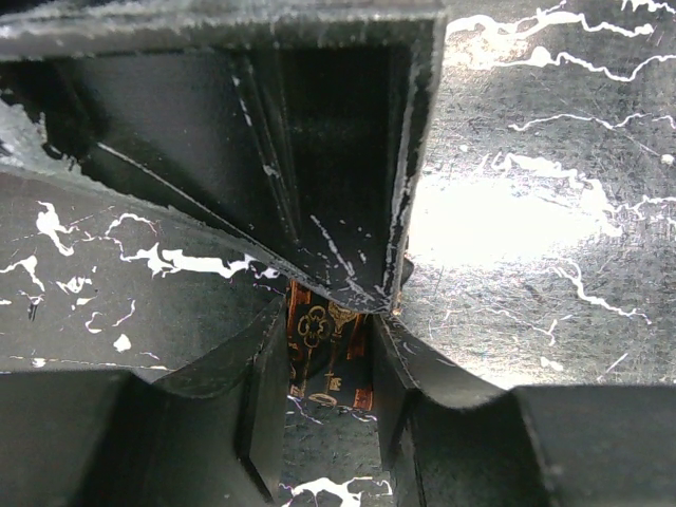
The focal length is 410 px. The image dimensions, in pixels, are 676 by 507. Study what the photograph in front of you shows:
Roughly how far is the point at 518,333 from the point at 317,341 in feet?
0.25

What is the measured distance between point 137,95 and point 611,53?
0.538 feet

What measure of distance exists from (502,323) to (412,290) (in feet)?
0.12

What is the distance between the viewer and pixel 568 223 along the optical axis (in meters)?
0.15

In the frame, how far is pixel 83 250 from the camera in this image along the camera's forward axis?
162 millimetres

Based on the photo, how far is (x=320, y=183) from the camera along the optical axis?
0.08 metres

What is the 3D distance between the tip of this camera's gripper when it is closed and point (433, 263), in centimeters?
4.1

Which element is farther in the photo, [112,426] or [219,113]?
[219,113]

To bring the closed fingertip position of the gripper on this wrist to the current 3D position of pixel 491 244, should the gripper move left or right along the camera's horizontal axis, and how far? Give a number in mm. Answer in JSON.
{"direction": "right", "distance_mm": 59}

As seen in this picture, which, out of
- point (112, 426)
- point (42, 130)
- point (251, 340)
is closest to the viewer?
point (112, 426)

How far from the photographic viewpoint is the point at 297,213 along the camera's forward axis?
8.1 cm

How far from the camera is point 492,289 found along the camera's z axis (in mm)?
154

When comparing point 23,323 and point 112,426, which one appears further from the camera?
point 23,323

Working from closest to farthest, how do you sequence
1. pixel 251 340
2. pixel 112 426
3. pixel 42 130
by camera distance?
pixel 112 426
pixel 42 130
pixel 251 340

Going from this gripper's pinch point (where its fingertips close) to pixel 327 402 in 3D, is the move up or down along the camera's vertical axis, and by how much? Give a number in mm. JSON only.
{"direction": "down", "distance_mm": 35}

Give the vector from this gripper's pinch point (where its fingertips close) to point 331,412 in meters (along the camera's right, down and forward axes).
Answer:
(-0.001, 0.041, 0.009)

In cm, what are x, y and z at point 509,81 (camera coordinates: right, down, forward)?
(6.3, -6.5, 15.1)

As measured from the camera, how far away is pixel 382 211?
80 mm

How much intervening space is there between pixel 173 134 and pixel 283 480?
0.14 m

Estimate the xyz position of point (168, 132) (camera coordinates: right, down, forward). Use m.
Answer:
(-0.029, -0.021, 0.068)

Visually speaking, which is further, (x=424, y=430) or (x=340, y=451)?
(x=340, y=451)

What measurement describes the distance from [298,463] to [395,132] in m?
0.14

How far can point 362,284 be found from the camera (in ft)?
0.32

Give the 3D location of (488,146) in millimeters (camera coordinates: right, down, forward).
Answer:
(55, -41, 153)

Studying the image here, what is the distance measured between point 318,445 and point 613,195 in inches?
5.74

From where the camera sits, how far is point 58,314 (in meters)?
0.16

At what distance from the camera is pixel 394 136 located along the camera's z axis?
66 millimetres
